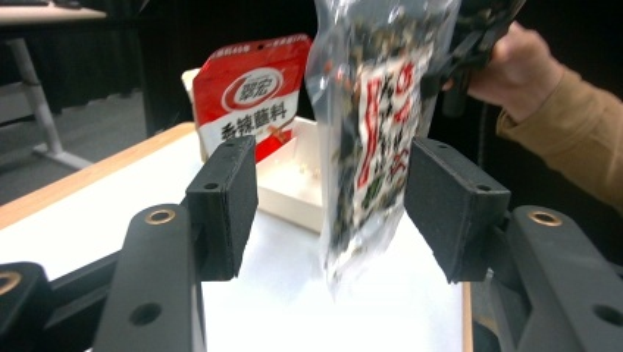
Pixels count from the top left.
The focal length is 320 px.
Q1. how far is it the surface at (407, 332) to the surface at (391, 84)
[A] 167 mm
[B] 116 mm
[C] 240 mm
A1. [C]

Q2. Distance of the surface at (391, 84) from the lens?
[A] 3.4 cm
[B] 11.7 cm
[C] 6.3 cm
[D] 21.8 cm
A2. [D]

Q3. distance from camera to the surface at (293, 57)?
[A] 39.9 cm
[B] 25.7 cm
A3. [A]

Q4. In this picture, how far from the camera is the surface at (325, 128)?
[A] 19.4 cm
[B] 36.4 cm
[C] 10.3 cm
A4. [A]

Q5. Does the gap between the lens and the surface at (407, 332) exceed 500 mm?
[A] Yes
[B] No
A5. [B]

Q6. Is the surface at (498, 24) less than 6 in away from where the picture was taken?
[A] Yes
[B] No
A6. [B]

